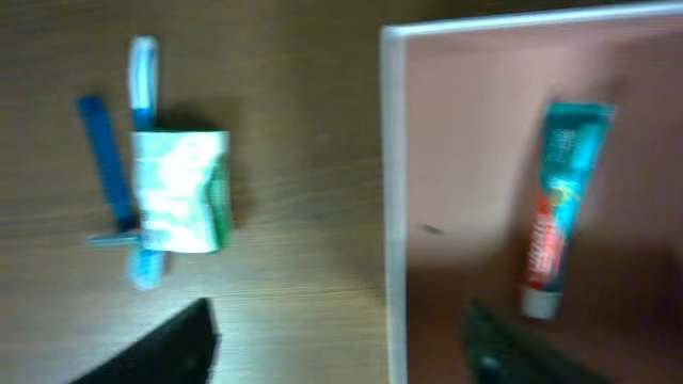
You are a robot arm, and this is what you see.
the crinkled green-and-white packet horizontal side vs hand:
left
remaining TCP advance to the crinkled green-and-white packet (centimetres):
14.2
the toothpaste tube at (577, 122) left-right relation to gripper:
right
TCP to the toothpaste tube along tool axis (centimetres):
14.1
